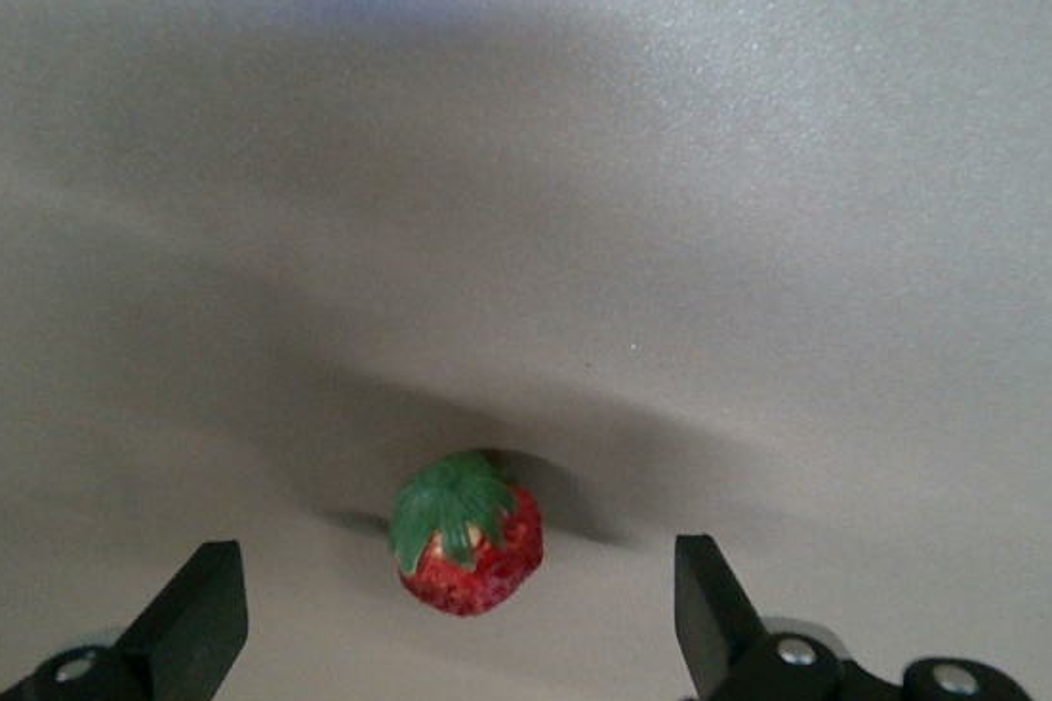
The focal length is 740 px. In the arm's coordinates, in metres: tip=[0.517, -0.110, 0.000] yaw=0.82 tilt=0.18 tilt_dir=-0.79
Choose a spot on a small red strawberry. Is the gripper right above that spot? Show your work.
Small red strawberry: at (465, 524)
Spot straight below the gripper: (464, 572)
Gap right in the picture ~ 0.002 m
Gap up in the picture ~ 0.025 m
Picture right, in the arm's axes = (cos(yaw), sin(yaw)) = (cos(0.82), sin(0.82)) = (0.682, 0.731)
Picture up, in the arm's axes = (-sin(yaw), cos(yaw)) = (-0.731, 0.682)
Move = gap right * picture right + gap up * picture up = 0.002 * (0.682, 0.731) + 0.025 * (-0.731, 0.682) = (-0.017, 0.019) m
New position = tip + move = (0.517, -0.110) + (-0.017, 0.019) = (0.500, -0.091) m
Distance to move = sqrt((-0.017)**2 + 0.019**2) = 0.025 m
Lined up (within 0.02 m)? 0.025 >= 0.02, so no
